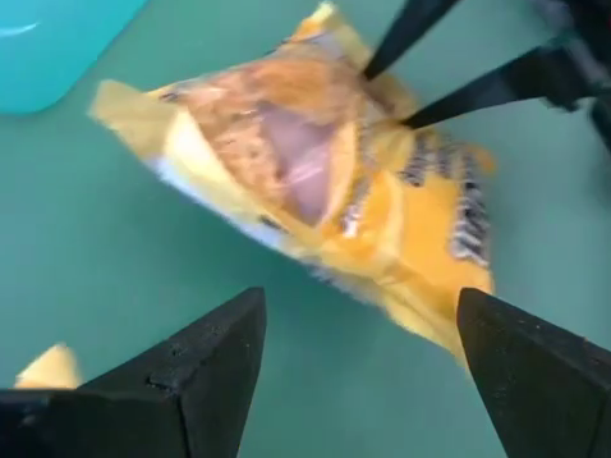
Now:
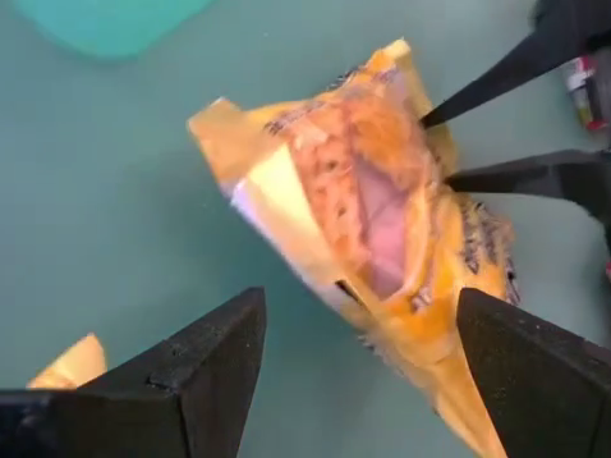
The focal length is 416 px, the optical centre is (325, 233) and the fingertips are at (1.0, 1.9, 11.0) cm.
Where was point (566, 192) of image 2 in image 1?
[518, 91]
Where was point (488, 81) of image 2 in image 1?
[412, 14]
